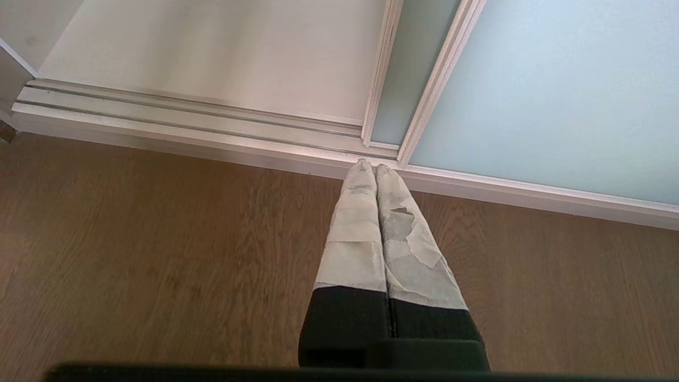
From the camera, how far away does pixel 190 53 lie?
784 millimetres

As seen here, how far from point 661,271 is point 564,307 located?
0.904 ft

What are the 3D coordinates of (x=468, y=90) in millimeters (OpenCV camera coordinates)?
(181, -141, 474)

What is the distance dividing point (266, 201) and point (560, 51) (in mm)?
574

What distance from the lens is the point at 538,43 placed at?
0.39 m

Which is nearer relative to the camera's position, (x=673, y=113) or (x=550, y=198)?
(x=673, y=113)

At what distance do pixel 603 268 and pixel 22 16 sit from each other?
4.471 ft

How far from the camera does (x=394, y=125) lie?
0.64 meters

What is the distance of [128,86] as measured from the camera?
742 millimetres

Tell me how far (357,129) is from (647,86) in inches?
18.74

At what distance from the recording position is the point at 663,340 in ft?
2.34

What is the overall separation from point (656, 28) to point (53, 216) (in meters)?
1.01

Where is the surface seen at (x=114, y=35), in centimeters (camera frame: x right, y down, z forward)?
(-52.5, -36.5, 79.2)

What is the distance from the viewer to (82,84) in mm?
738

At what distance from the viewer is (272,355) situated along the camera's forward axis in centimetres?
62.7

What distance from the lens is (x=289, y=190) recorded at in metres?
0.76

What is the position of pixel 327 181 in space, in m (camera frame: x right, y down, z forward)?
(-0.028, -0.023, 0.771)

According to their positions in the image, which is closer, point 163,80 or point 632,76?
point 632,76

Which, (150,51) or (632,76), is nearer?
(632,76)

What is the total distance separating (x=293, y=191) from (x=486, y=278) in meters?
0.46

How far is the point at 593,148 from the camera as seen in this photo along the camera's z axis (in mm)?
577
